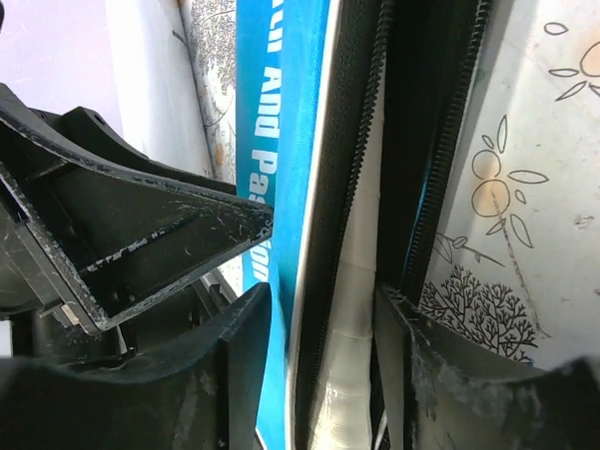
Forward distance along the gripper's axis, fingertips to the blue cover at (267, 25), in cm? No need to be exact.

roughly 9 cm

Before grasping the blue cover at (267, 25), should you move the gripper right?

no

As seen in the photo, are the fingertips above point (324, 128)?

no

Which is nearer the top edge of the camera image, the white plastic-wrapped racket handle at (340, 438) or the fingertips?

the fingertips

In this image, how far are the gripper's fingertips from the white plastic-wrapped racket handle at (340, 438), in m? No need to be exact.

roughly 0.05 m

